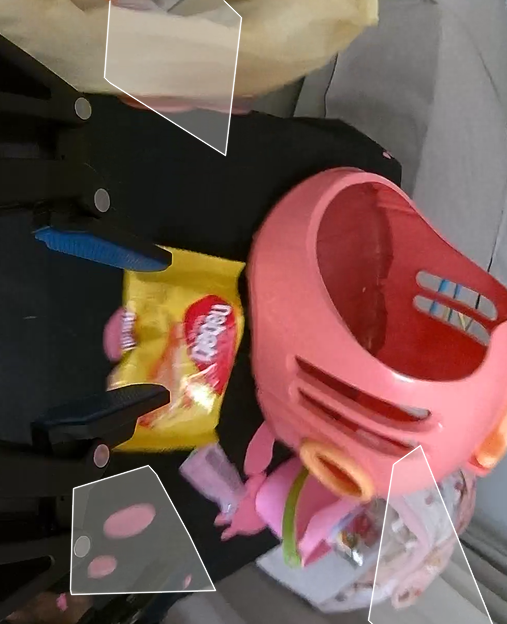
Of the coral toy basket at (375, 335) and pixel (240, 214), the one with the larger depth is the coral toy basket at (375, 335).
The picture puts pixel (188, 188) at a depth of 6 inches.
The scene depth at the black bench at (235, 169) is 6 inches.
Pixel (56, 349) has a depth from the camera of 5 inches.
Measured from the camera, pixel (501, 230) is 29 inches away.
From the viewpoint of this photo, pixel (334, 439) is 6 inches away.
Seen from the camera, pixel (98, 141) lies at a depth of 4 inches.
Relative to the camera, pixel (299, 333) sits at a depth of 6 inches.
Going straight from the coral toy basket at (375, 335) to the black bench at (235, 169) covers 8 inches.
